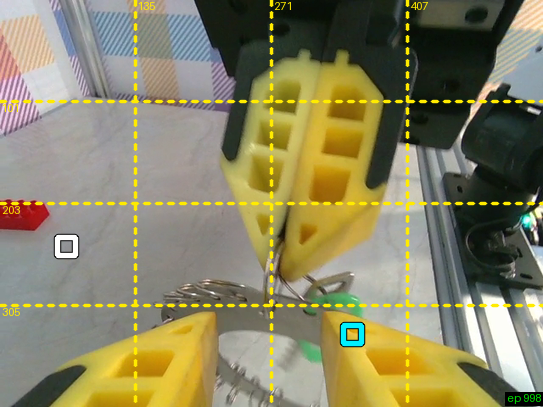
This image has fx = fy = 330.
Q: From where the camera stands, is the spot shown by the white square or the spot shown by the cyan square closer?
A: The spot shown by the cyan square.
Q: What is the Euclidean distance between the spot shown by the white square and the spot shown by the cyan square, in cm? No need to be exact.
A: Roughly 38cm.
